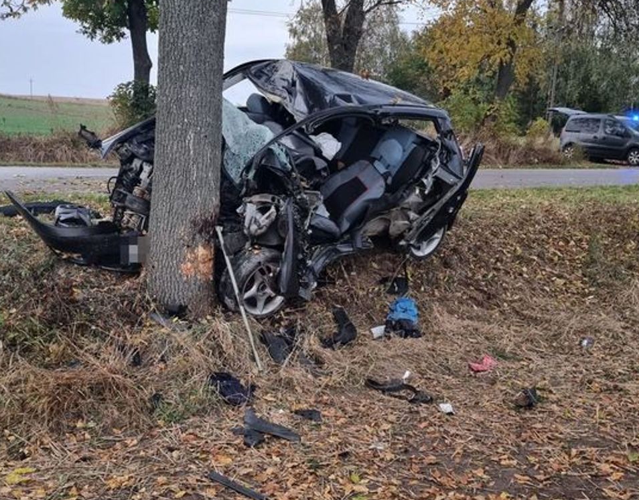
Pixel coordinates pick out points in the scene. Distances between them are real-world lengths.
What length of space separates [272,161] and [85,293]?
189 cm

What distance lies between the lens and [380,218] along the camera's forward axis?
22.9 feet

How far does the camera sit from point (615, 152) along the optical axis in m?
23.0

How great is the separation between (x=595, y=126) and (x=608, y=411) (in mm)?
20517

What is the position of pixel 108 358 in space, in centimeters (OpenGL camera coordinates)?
(-151, -78, -489)

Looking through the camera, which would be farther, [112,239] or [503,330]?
[503,330]

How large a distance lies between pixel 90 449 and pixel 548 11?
846 inches

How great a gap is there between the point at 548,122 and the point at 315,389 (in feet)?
82.9

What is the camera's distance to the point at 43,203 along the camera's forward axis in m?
7.40

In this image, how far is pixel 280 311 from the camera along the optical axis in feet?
20.1

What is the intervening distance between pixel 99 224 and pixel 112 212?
35 cm

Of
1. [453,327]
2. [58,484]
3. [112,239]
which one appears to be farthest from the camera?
[453,327]

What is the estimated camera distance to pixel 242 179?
5.91 m

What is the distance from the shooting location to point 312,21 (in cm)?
2188

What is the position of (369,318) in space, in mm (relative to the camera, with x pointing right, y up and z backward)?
(490, -674, -6730)

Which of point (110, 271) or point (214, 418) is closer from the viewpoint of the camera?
point (214, 418)

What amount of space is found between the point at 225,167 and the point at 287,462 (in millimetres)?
2830

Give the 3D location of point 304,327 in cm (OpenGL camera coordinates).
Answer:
(-13, -69, -611)

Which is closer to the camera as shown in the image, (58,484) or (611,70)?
(58,484)

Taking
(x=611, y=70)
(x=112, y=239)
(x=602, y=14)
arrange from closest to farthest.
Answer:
(x=112, y=239)
(x=602, y=14)
(x=611, y=70)

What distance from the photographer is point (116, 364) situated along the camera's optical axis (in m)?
4.82

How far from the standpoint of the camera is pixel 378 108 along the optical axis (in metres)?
6.40

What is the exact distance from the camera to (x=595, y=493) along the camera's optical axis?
3926 millimetres
